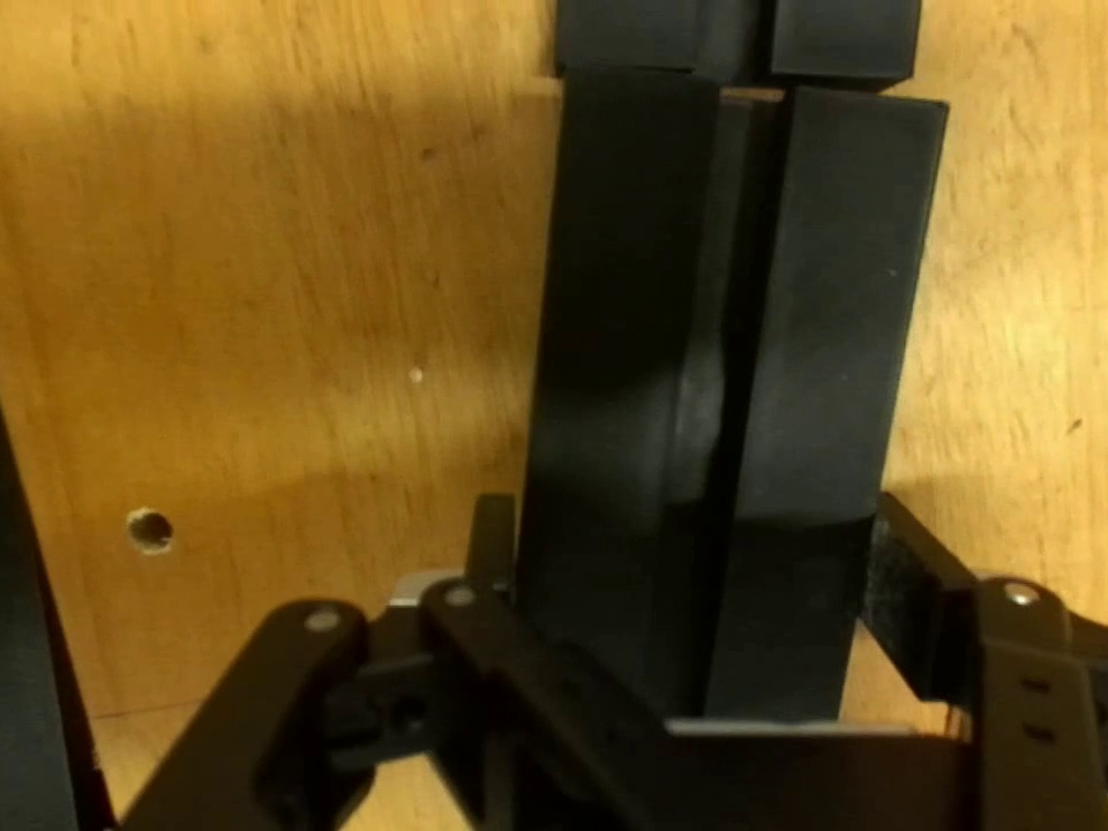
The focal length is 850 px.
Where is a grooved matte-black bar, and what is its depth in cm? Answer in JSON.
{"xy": [866, 136], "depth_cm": 13.9}
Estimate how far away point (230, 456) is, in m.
0.18
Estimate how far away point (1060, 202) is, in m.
0.17
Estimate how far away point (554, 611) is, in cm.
15.7
